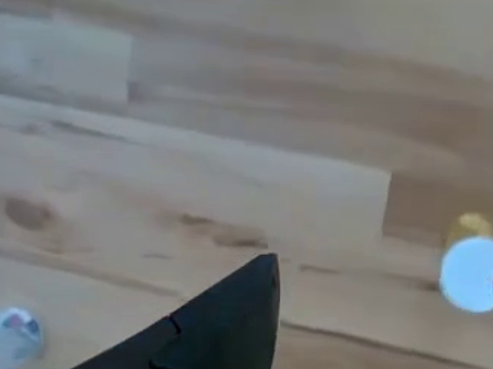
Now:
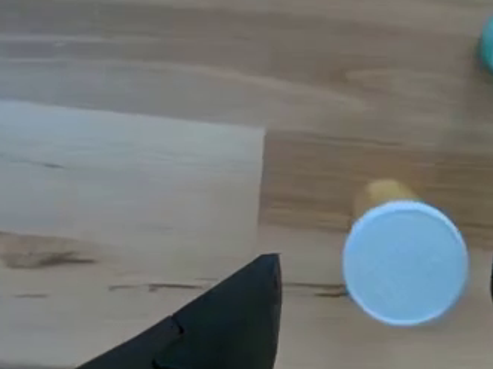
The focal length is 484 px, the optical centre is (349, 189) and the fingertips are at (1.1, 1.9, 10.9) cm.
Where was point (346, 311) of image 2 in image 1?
[437, 301]
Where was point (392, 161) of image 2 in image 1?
[480, 202]
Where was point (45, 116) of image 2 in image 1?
[252, 150]
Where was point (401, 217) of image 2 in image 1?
[487, 243]
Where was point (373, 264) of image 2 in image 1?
[461, 272]
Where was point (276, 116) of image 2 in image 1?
[401, 164]
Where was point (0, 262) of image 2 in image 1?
[211, 240]
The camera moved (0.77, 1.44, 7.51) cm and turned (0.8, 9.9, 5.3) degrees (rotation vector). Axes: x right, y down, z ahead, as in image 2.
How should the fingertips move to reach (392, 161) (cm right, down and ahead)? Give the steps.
Match in image 1: (480, 202)
Lens distortion: small
Without the rotation = (480, 202) rotated by (-0.8, -9.9, -5.3) degrees = (394, 200)
Disparity in y = 200 - 161 = 39 px
Pixels from centre = 200 - 189 = 11 px
Depth = (focal length · move down - pixels from centre · move ahead) / disparity = (484 · 1.44 - 11 · 7.51) / 39 = (696.96 - 82.61) / 39 = 614.35 / 39 = 15.8 cm
Right of the camera = (x - centre x) · depth / focal length = (392 - 349) · 15.8 / 484 = 1.4 cm
Down from the camera = (y - centre y) · depth / focal length = (161 - 189) · 15.8 / 484 = -0.9 cm
From the fingertips = (right, down, depth) - fingertips = (1.4, -0.9, 15.8) - (1.1, 1.9, 10.9) = (0.3, -2.8, 4.9) cm
Between the fingers? no
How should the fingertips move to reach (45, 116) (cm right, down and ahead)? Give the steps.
Match in image 1: (252, 150)
Lens distortion: small
Without the rotation = (252, 150) rotated by (-0.8, -9.9, -5.3) degrees = (158, 169)
Disparity in x = 158 - 45 = 113 px
Pixels from centre = 158 - 349 = -191 px
Depth = (focal length · move right - pixels from centre · move ahead) / disparity = (484 · 0.77 - (-191) · 7.51) / 113 = (372.68 - (-1434.41)) / 113 = 1807.09 / 113 = 16.0 cm
Right of the camera = (x - centre x) · depth / focal length = (45 - 349) · 16.0 / 484 = -10.0 cm
Down from the camera = (y - centre y) · depth / focal length = (116 - 189) · 16.0 / 484 = -2.4 cm
From the fingertips = (right, down, depth) - fingertips = (-10.0, -2.4, 16.0) - (1.1, 1.9, 10.9) = (-11.1, -4.3, 5.1) cm
Between the fingers? no
